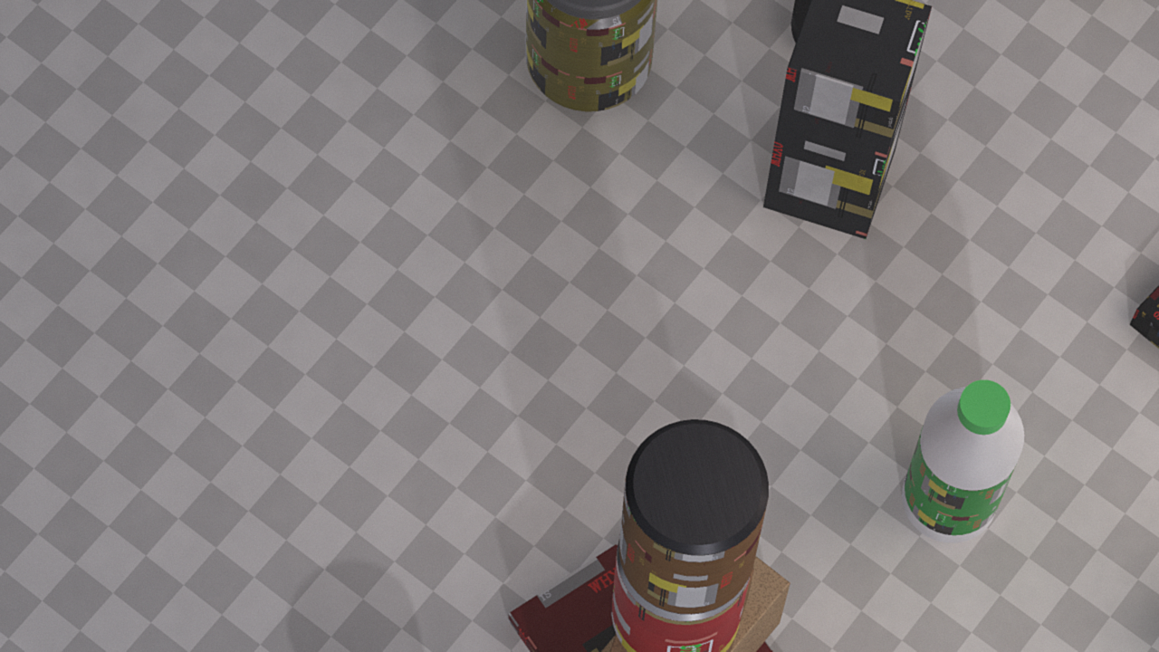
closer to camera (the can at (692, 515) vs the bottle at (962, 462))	can
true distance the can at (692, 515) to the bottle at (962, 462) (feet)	1.1
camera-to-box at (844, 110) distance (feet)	6.4
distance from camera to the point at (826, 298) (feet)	6.9
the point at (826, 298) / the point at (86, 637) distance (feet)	1.7
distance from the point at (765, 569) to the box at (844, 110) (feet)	0.9
